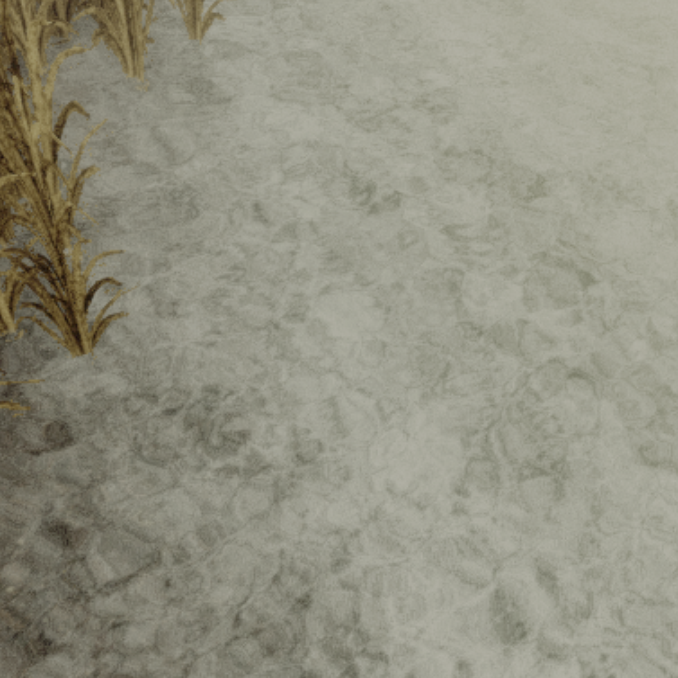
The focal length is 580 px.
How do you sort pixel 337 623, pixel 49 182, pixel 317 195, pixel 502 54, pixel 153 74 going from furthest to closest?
1. pixel 502 54
2. pixel 153 74
3. pixel 317 195
4. pixel 49 182
5. pixel 337 623

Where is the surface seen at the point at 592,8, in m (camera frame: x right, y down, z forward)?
(4.13, -5.31, 9.47)

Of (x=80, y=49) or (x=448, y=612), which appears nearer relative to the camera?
(x=448, y=612)

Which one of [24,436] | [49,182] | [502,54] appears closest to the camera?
[24,436]

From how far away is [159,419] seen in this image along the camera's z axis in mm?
4092

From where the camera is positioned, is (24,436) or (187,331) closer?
(24,436)

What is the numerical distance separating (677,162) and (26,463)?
7.89 m

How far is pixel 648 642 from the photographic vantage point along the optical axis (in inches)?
146

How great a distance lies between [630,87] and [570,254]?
156 inches

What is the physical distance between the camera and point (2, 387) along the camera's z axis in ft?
13.3

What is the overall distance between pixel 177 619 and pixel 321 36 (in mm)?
6691

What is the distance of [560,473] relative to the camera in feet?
14.3

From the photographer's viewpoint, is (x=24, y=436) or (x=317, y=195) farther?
(x=317, y=195)

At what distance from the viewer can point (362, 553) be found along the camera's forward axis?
376 centimetres

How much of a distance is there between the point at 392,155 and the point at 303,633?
4.78m

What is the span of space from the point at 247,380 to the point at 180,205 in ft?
6.19

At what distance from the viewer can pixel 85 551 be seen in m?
3.52

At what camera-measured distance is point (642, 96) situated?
8128mm

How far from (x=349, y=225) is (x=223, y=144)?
152 centimetres

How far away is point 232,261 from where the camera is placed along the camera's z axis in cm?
504

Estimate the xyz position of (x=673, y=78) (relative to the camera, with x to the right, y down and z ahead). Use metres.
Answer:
(5.05, -3.89, 8.64)

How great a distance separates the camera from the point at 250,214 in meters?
5.40

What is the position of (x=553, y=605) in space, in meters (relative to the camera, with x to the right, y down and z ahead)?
(1.48, 1.84, 3.75)
